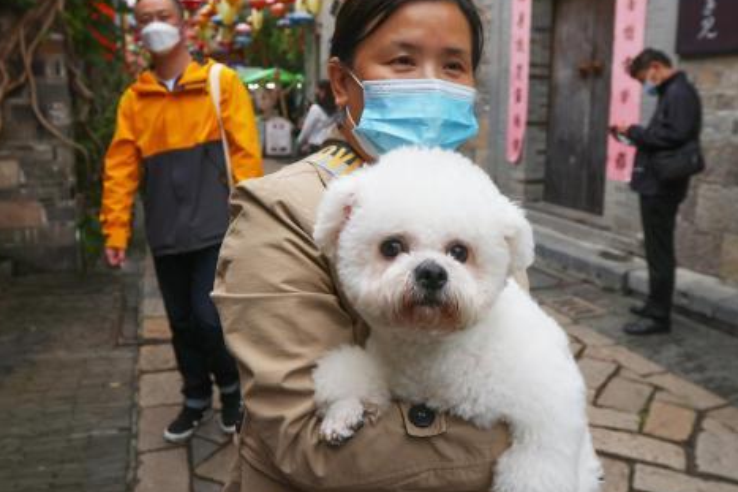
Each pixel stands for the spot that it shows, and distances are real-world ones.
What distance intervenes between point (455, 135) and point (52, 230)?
6.84m

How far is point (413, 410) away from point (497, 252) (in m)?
0.31

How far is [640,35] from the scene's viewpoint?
6.93 m

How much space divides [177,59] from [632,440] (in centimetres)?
319

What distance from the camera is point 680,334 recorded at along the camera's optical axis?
550 centimetres

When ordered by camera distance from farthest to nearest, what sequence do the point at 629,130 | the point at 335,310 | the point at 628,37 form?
the point at 628,37 → the point at 629,130 → the point at 335,310

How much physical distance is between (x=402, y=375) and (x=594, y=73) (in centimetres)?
783

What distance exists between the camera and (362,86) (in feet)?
4.85

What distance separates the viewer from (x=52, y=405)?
4.28 metres

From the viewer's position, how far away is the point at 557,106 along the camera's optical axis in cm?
905

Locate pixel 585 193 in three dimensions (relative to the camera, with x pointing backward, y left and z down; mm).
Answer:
(-8665, -2714, -654)

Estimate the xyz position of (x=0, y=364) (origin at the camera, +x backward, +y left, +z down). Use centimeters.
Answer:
(-496, 258, 83)

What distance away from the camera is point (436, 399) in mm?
1206

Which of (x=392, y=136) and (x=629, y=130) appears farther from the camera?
(x=629, y=130)

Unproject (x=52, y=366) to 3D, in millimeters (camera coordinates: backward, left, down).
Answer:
(-4916, 2197, 835)

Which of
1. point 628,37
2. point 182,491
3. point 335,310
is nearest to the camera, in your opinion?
point 335,310

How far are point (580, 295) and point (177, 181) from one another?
4.37 meters

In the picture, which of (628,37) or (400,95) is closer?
(400,95)

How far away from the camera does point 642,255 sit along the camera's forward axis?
706 centimetres

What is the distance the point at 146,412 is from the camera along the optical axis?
4.15 metres

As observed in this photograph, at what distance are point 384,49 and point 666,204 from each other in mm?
4501

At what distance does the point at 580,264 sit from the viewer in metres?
7.22

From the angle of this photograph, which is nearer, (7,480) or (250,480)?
(250,480)
